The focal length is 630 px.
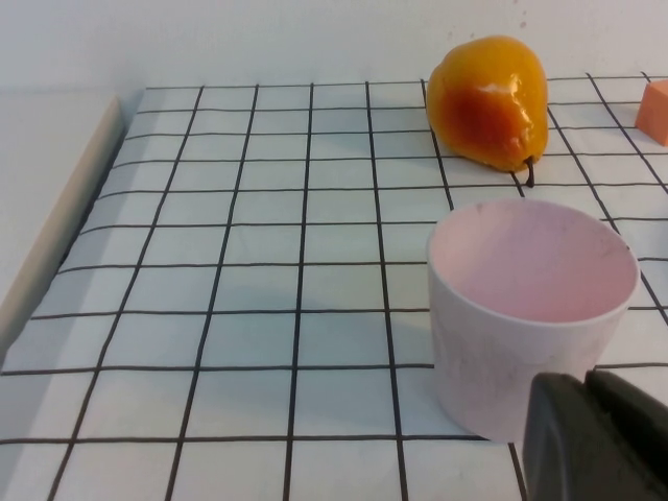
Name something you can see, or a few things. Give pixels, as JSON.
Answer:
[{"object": "cup", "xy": [526, 313]}]

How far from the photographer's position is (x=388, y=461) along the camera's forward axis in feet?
0.95

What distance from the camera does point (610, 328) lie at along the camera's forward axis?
242 millimetres

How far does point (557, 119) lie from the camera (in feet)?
1.73

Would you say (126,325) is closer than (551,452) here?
No

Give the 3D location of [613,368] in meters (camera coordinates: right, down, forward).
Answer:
(0.141, 0.057, 0.327)

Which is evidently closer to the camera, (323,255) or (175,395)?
(175,395)

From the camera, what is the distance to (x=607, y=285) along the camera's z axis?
266mm

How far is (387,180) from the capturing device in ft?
1.54

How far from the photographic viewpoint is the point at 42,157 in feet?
1.64

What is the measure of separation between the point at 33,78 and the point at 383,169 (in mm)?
353

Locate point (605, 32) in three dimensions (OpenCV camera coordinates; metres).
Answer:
(0.234, -0.195, 0.557)

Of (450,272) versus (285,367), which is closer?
(450,272)

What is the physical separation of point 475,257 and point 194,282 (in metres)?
0.18

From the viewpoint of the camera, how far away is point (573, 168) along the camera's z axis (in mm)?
470

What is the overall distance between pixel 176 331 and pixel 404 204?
18.3 cm

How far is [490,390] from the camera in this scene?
0.876ft

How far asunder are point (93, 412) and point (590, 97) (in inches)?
18.34
